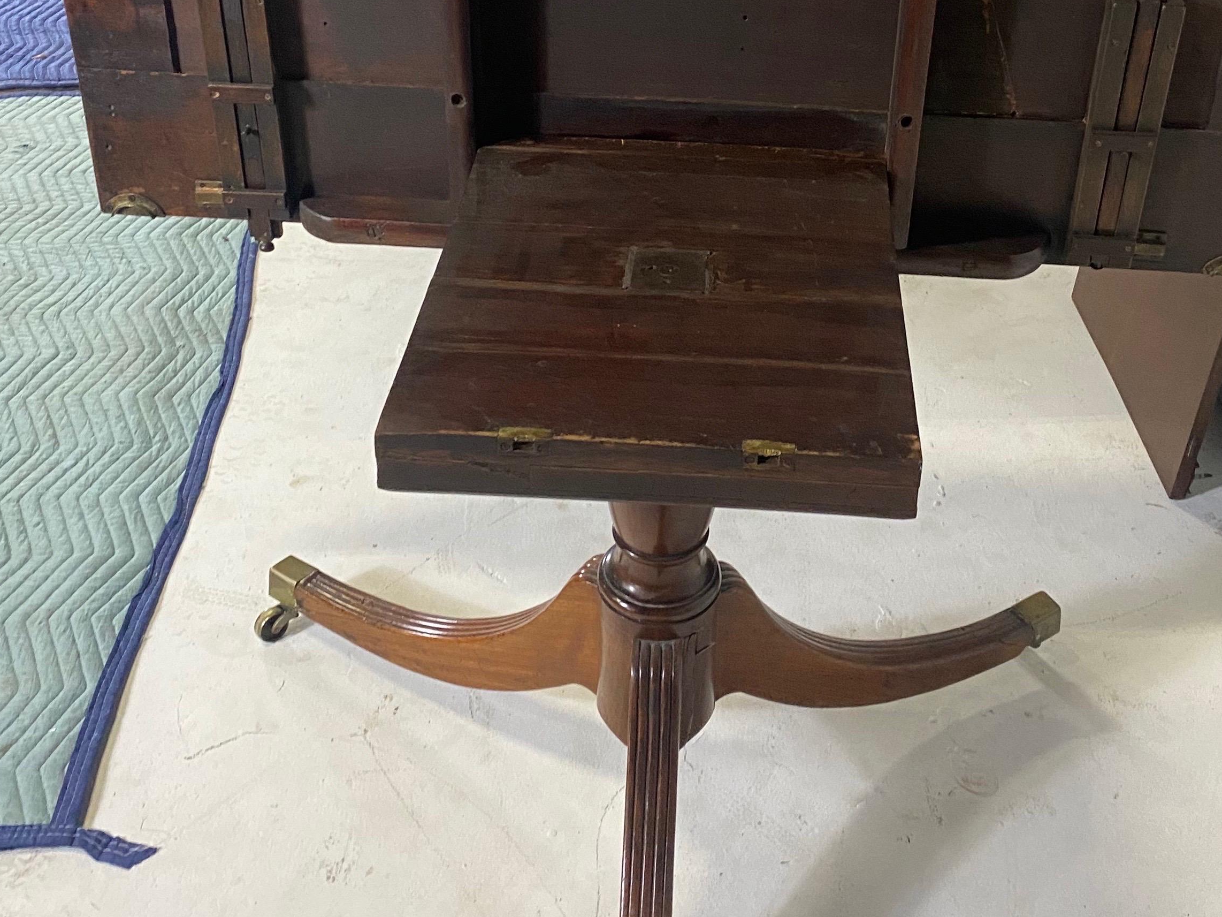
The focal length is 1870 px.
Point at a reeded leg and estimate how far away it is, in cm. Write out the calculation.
Pixel: (453, 638)
Endpoints: (269, 611), (597, 651)
Apparent span = √((597 - 269)² + (651 - 611)²) = 330 px
Actual span ≈ 29.5 cm
Depth = focal length × actual span / apparent span = 1870 × 29.5 / 330 = 167.2 cm
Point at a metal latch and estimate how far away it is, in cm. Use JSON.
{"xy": [239, 96], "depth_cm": 137.9}
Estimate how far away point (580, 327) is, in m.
1.263
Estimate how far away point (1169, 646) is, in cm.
181.5
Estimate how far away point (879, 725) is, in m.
1.723
